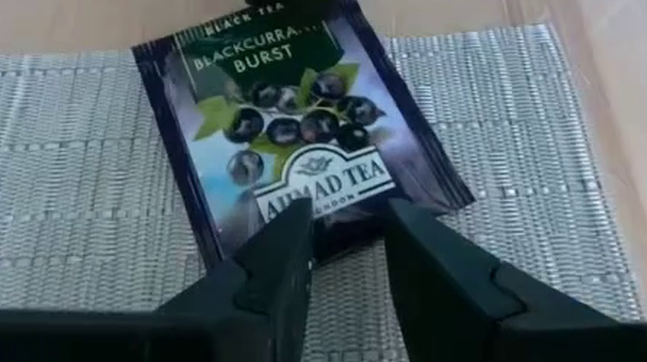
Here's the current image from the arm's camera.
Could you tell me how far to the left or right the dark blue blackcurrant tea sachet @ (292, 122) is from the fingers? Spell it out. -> One centimetre left.
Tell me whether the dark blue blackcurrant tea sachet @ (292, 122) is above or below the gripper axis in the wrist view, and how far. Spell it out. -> Two centimetres up.
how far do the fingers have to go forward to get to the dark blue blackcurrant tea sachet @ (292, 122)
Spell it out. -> Two centimetres.
